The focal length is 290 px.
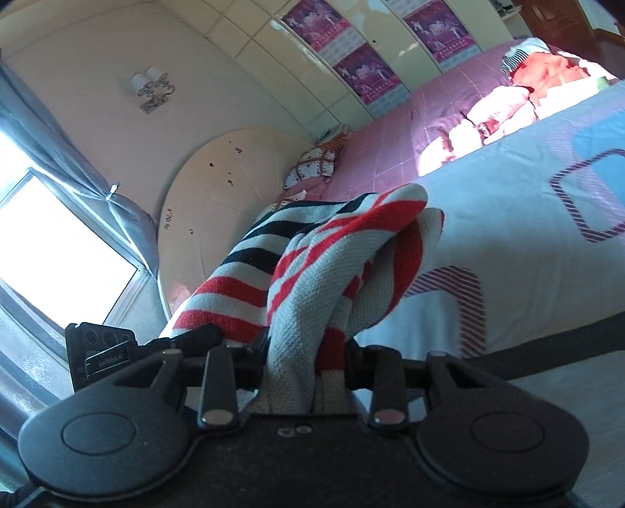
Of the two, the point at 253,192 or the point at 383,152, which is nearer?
the point at 383,152

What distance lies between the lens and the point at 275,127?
2.24 meters

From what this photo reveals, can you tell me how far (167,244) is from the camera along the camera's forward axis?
134.3 centimetres

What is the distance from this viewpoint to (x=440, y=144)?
879 millimetres

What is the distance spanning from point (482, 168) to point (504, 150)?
44 millimetres

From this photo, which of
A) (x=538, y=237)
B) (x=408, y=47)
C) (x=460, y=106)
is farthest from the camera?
(x=408, y=47)

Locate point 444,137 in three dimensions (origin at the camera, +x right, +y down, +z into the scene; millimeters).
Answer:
(494, -463, 886)

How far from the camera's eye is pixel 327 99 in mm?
2261

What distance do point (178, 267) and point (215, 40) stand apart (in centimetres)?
218.5

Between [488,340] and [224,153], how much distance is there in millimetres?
1867

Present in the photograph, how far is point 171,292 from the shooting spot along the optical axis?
1.30m

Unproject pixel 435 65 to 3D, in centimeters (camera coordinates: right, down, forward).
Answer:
(102.7, -160.2, 172.9)

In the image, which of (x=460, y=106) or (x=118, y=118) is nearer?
(x=460, y=106)

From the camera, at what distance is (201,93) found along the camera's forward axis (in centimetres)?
180.6

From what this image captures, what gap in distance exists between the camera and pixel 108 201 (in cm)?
115.1

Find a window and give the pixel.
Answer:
(59,250)

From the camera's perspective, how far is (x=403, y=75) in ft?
6.22

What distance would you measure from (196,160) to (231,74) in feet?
3.77
